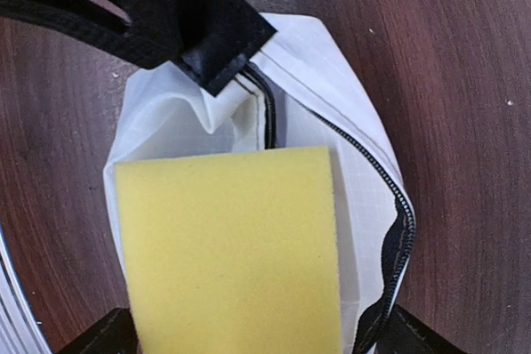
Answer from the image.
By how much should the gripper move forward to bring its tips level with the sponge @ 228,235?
Roughly 0.8 cm.
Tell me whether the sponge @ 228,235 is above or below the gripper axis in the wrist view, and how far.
Go 3.4 cm up.
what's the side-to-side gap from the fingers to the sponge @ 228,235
I'd say 0.8 cm left.
